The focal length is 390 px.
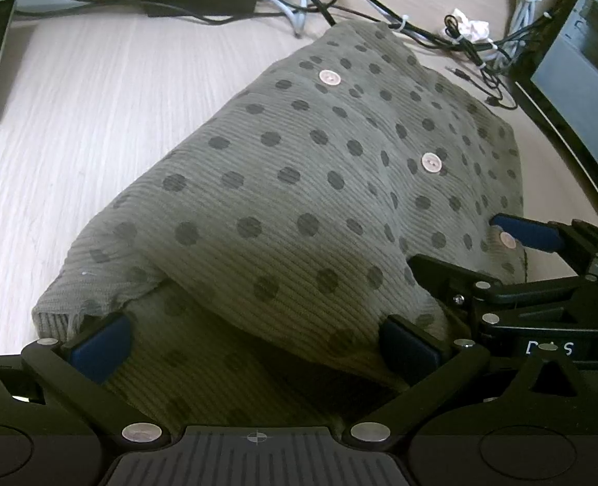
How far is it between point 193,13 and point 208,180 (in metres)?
0.242

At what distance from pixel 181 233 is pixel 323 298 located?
5.7 cm

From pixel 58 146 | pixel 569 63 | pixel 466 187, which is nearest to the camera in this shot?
pixel 58 146

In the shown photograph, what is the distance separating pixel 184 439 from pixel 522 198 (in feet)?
1.021

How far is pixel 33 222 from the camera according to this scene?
0.153 metres

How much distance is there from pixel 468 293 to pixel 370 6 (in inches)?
14.45

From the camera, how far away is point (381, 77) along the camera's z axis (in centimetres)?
24.6

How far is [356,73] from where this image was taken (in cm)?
23.4

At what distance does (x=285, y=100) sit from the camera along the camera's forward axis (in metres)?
0.191

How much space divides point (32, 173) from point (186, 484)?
18.6 cm

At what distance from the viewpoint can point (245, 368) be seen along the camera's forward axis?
0.136 metres

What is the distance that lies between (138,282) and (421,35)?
1.445 ft

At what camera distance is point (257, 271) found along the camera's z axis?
13.9 centimetres

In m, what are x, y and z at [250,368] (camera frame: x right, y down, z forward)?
(-0.017, 0.046, 0.136)

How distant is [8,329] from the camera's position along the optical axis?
123 mm

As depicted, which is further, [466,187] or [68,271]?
[466,187]

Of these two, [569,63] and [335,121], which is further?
[569,63]

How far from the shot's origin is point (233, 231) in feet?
0.468

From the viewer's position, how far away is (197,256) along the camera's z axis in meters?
0.135

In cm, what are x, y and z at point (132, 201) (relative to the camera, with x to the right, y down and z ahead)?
(-6.3, -1.5, 13.8)

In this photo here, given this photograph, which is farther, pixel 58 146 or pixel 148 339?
pixel 58 146

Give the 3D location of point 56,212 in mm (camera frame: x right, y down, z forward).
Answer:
(-116, -14, 161)

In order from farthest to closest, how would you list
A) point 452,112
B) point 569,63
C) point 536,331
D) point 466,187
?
point 569,63 > point 452,112 > point 466,187 > point 536,331
